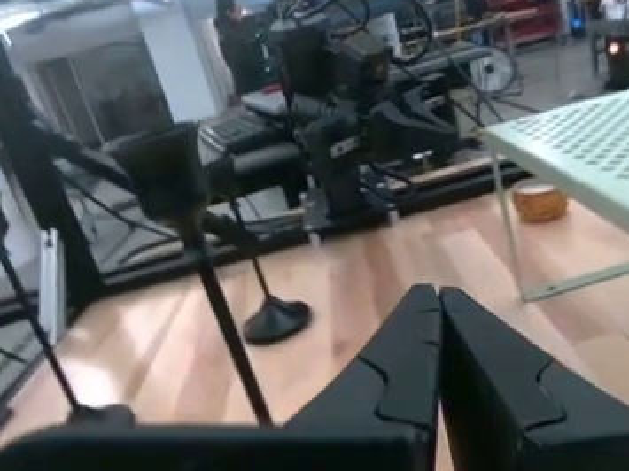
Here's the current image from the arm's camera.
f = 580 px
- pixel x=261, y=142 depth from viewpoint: 44.6 inches
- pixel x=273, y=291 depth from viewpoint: 25.5 inches
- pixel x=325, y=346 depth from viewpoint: 19.8 inches
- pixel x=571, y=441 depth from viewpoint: 2.1 inches
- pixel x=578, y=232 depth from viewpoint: 21.7 inches
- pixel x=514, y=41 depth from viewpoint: 201.0 inches
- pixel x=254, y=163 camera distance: 41.2 inches
